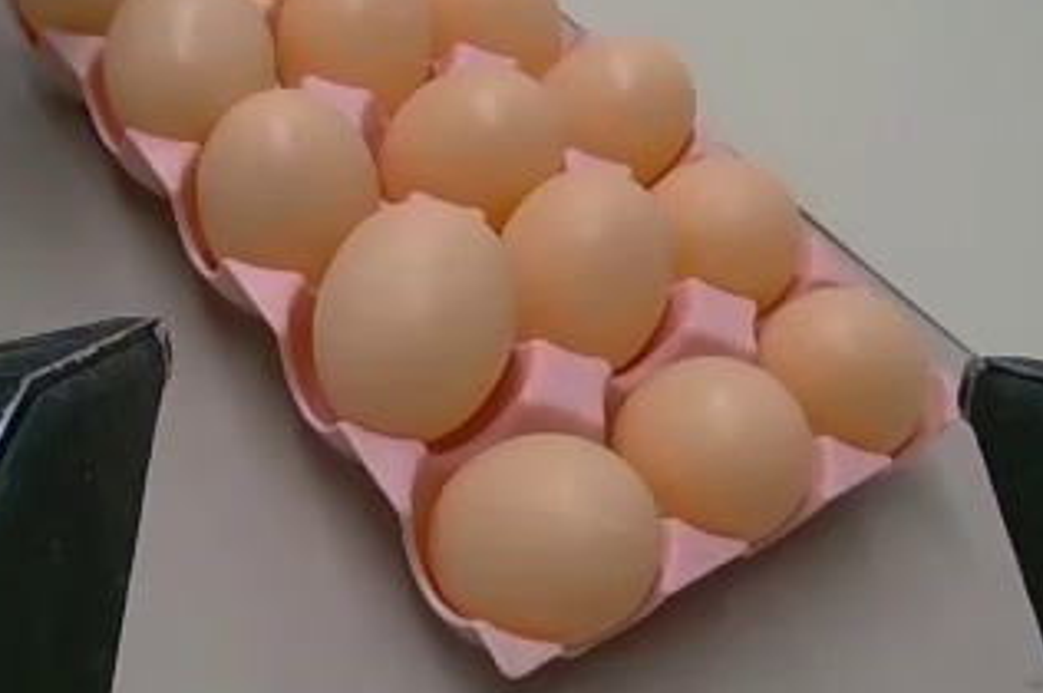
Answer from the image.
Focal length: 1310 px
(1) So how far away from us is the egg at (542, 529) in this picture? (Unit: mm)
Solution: 239 mm
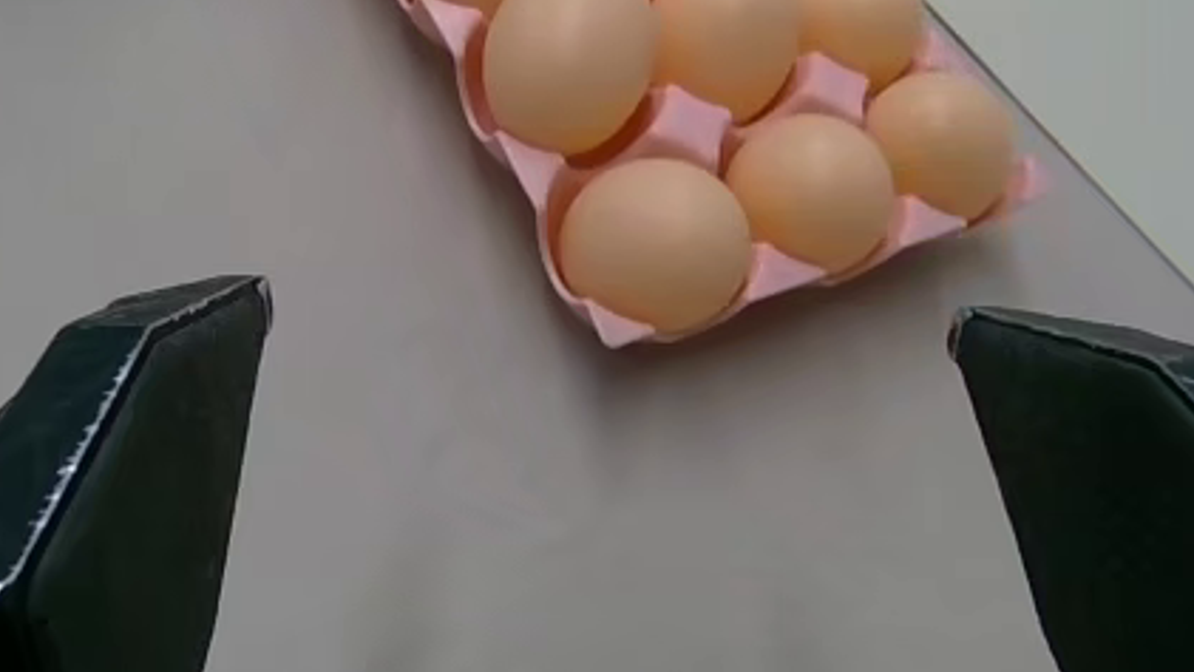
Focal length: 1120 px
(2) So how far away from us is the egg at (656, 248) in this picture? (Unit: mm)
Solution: 245 mm
